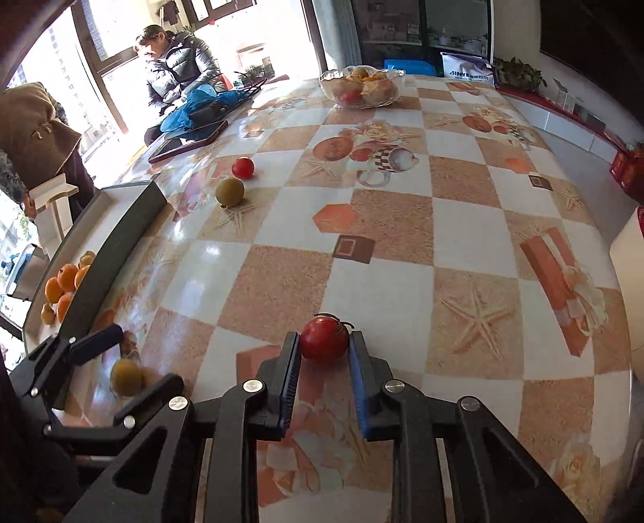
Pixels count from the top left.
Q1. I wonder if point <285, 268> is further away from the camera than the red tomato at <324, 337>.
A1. yes

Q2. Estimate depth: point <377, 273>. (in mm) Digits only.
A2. 148

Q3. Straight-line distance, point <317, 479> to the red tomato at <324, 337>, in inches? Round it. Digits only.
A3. 3

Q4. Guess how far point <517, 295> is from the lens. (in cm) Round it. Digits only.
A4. 12

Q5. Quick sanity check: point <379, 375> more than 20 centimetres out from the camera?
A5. no

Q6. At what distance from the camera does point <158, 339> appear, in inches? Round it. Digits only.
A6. 6

